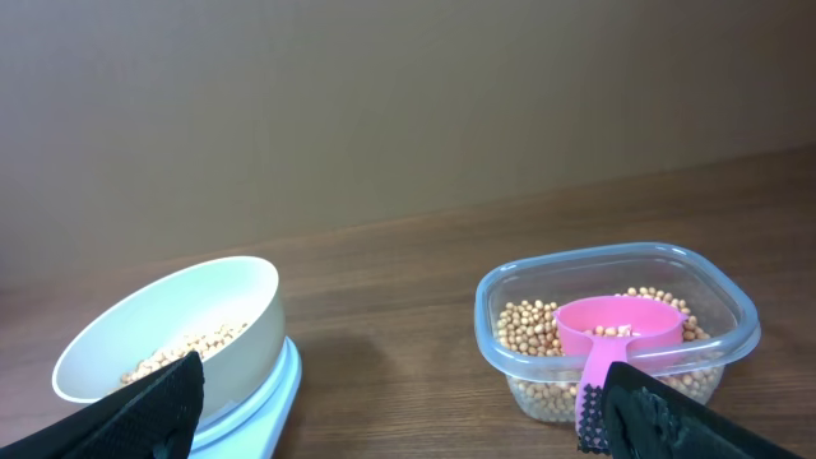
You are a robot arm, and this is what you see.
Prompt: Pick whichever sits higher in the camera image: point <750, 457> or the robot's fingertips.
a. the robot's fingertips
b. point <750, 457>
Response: a. the robot's fingertips

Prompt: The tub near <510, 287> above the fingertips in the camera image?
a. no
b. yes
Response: b. yes

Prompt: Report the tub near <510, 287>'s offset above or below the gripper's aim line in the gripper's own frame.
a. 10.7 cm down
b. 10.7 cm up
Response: a. 10.7 cm down

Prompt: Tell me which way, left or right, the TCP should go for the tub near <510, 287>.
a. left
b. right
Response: b. right

